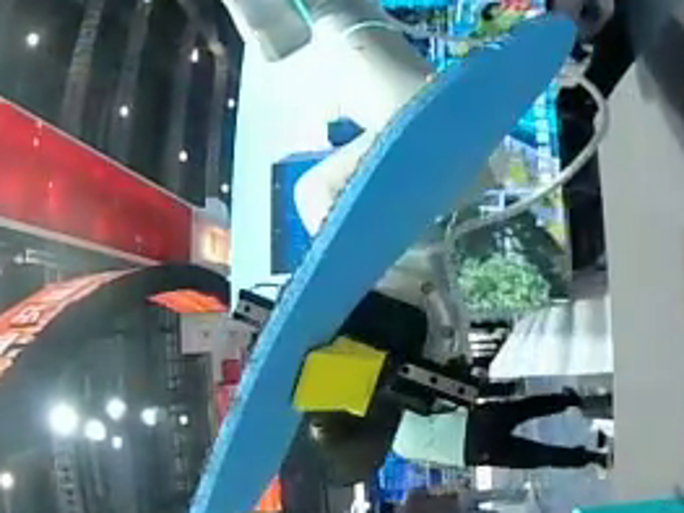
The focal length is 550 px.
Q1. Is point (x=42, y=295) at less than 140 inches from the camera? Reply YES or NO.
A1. NO

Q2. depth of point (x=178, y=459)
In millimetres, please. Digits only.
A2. 6839

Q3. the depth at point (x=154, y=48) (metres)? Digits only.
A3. 6.600

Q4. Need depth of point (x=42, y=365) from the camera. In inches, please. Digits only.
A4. 183.1

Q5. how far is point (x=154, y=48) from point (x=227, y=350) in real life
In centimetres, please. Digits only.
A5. 410.2

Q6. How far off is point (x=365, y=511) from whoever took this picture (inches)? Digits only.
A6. 253.0

